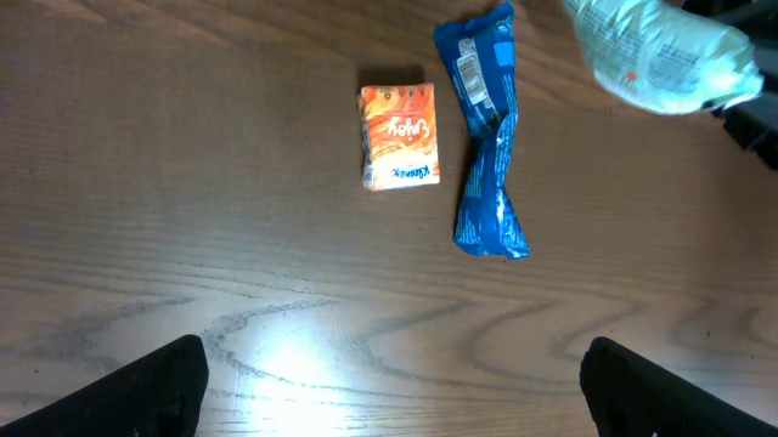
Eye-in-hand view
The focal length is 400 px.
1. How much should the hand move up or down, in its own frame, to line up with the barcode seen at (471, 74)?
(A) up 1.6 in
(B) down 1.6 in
A
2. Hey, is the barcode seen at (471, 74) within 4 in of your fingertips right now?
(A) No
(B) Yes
A
